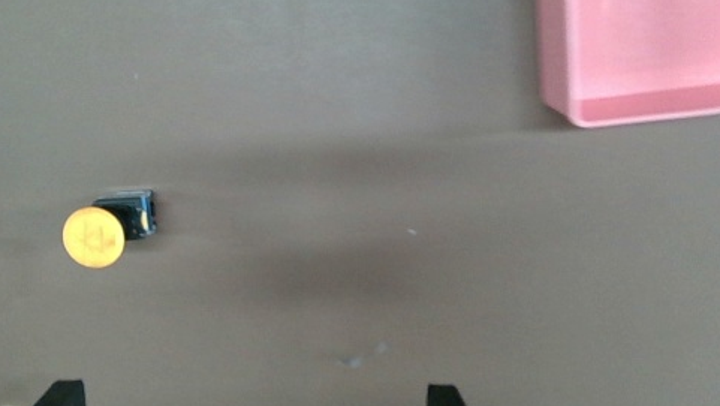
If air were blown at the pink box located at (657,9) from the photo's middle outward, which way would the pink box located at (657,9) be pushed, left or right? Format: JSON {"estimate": "right"}
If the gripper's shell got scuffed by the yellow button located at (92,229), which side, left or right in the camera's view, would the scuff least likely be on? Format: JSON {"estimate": "right"}
